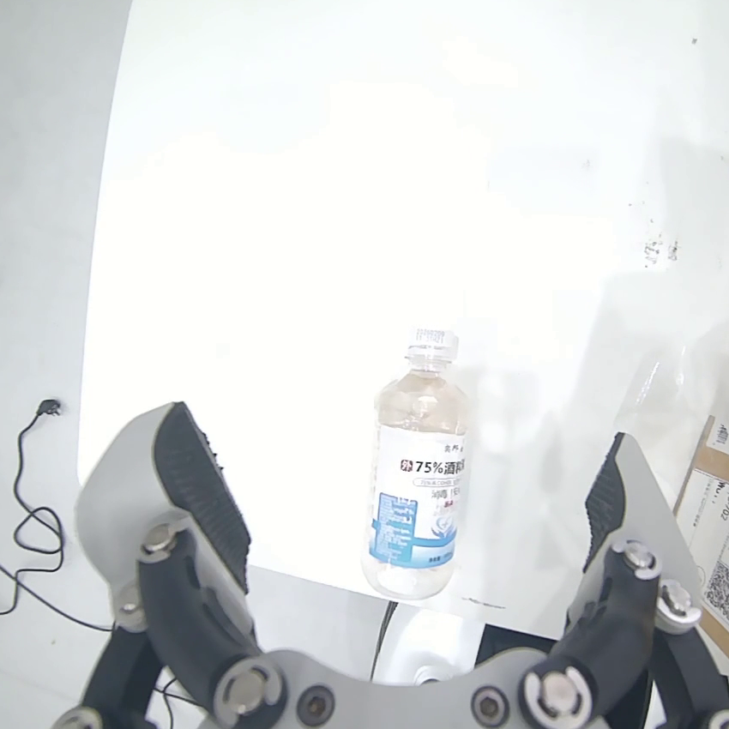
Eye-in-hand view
The real-world length of the bottle at (419, 412) comes to approximately 17.9 cm.
The white cap at (427, 342) has a depth from the camera of 26.2 cm.
The real width of the bottle at (419, 412) is roughly 5.8 cm.
